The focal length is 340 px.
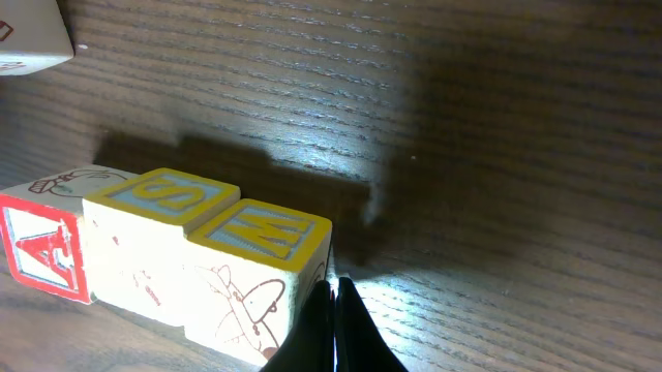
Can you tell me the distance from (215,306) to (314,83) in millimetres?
62

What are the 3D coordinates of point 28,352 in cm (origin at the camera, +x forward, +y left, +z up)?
(16.9, 15.2, -8.6)

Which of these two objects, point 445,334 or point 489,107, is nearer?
point 489,107

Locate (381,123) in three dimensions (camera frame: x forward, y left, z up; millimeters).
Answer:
(86, -14, 16)

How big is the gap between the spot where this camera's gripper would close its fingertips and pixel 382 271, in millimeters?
19

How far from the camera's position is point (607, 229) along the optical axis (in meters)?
0.08

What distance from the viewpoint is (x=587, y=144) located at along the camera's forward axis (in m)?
0.07

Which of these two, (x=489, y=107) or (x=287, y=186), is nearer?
(x=489, y=107)

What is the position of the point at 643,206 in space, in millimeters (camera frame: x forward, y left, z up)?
(76, -72, -5)

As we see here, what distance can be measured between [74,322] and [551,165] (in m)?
0.19

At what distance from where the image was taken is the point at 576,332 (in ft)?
0.29

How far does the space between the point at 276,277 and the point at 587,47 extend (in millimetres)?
82

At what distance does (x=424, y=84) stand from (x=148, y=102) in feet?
0.27

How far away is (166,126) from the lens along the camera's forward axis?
0.342 feet

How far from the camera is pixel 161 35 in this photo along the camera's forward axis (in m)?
0.10

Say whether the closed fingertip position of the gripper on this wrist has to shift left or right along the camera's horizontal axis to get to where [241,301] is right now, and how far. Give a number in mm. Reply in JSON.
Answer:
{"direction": "left", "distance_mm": 20}

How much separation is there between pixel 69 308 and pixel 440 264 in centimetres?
16.0

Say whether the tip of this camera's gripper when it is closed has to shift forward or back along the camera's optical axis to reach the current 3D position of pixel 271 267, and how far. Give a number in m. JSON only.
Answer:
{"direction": "back", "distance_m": 0.020}

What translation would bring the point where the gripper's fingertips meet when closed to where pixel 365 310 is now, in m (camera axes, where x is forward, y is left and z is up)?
(-0.021, -0.008, 0.007)

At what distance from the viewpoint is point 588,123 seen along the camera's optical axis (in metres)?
0.07

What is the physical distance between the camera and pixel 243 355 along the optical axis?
0.08 meters

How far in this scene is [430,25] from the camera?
76 millimetres

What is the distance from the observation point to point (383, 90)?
8.3 centimetres

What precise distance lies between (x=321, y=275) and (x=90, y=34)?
0.10 metres
